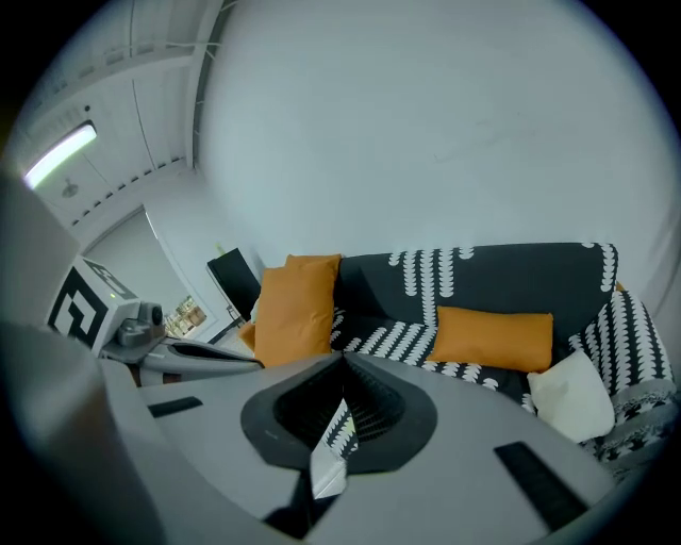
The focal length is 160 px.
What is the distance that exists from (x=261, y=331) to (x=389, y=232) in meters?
0.685

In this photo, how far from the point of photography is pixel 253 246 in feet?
5.817

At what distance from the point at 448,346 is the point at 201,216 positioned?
3.221 meters

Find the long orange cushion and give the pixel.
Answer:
(495, 337)

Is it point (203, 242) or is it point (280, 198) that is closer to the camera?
point (280, 198)

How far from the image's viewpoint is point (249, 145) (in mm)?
858

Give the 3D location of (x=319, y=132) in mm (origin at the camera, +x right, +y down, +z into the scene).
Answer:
(-98, -582, 535)

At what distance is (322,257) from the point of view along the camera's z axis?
0.820 m

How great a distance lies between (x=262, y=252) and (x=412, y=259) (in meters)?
1.622

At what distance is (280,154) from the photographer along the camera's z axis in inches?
29.05

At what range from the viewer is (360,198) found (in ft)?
2.002

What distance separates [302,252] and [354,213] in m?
0.563

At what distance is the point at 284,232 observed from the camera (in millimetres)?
1120

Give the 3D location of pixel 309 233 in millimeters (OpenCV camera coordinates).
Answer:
(-208, -241, 940)

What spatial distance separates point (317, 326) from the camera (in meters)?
0.571

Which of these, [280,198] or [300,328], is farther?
[280,198]

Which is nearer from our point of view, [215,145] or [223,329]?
[215,145]

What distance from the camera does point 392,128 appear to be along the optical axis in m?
0.388
